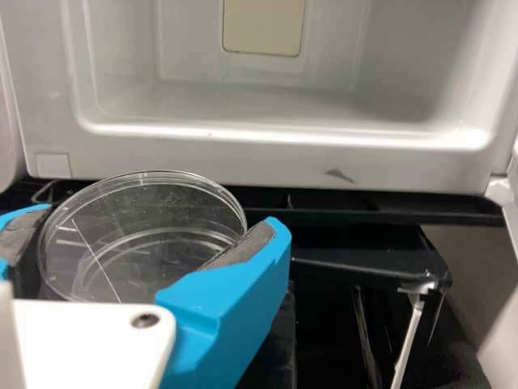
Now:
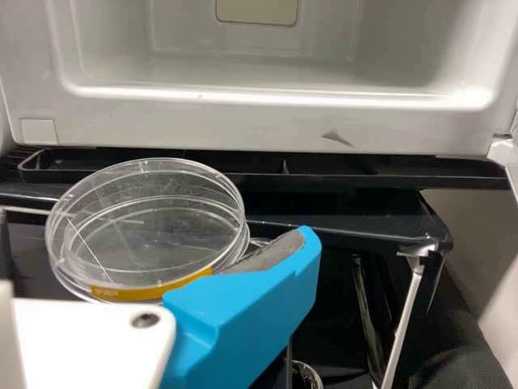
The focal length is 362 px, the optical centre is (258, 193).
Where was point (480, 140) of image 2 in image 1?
[478, 178]
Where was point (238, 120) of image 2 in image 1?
[245, 157]
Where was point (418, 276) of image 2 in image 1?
[419, 312]
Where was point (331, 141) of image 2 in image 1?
[334, 178]
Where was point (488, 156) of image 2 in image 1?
[486, 195]
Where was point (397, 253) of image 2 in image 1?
[398, 289]
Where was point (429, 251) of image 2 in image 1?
[429, 289]
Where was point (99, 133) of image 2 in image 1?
[111, 167]
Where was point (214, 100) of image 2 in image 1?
[223, 138]
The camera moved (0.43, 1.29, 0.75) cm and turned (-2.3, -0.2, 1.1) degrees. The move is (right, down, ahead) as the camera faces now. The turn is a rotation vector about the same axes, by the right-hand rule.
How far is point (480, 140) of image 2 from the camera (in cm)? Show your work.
Match in image 1: (478, 178)
Lens distortion: small
Corrected for the turn = (478, 178) rotated by (2.3, 0.2, -1.1) degrees = (480, 159)
Disparity in y = 159 - 140 = 19 px
Pixels from centre = 159 - 193 = -34 px
Depth = (focal length * move down - pixels from centre * move ahead) / disparity = (362 * 1.29 - (-34) * 0.75) / 19 = (466.98 - (-25.5)) / 19 = 492.48 / 19 = 25.9 cm
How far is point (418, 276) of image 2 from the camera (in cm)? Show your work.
Match in image 1: (419, 312)
Lens distortion: small
Corrected for the turn = (419, 312) rotated by (2.3, 0.2, -1.1) degrees = (421, 293)
Disparity in y = 293 - 276 = 17 px
Pixels from centre = 293 - 193 = 100 px
Depth = (focal length * move down - pixels from centre * move ahead) / disparity = (362 * 1.29 - 100 * 0.75) / 17 = (466.98 - 75) / 17 = 391.98 / 17 = 23.1 cm
